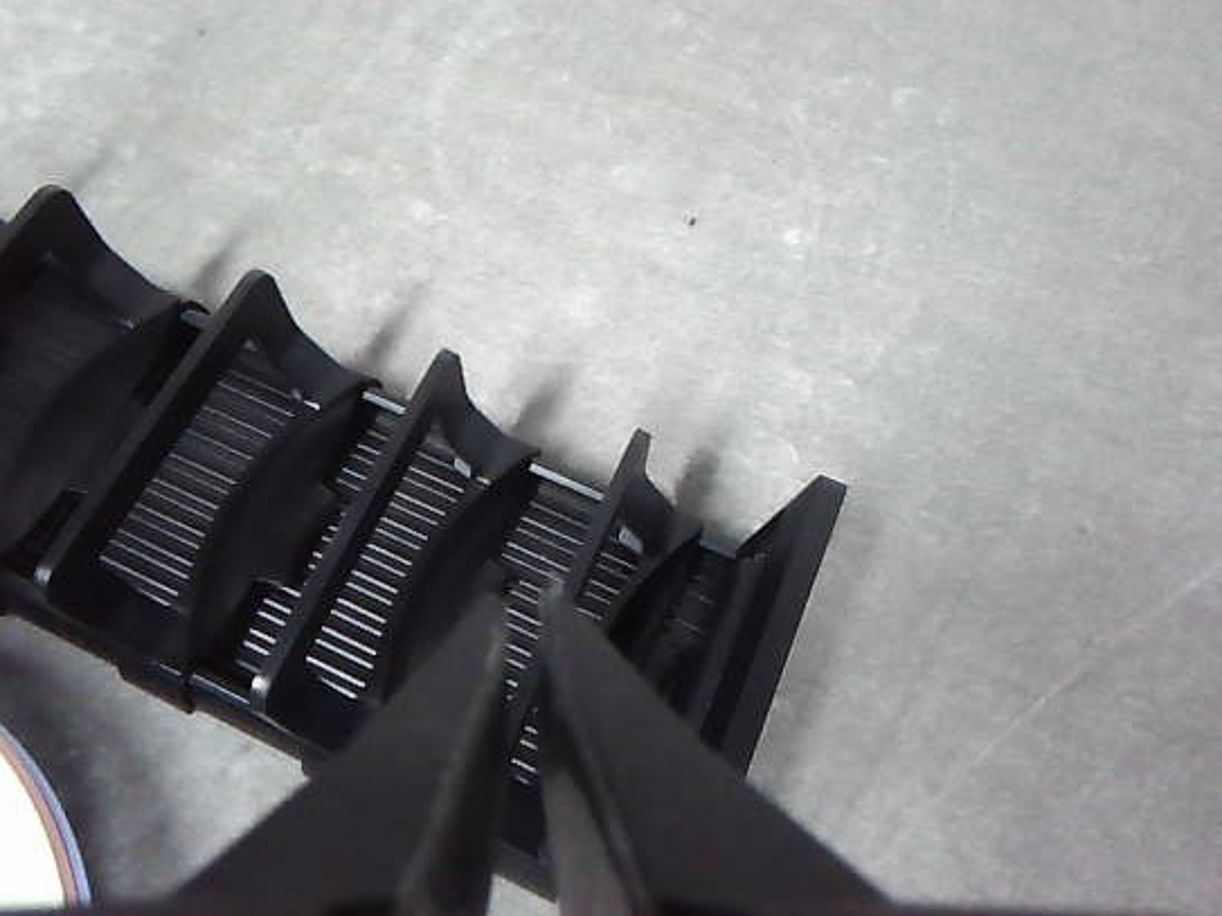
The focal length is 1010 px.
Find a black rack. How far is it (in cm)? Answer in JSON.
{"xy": [133, 471], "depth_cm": 26.8}
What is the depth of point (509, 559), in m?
0.32
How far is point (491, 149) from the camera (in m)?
0.41
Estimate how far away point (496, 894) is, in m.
0.29
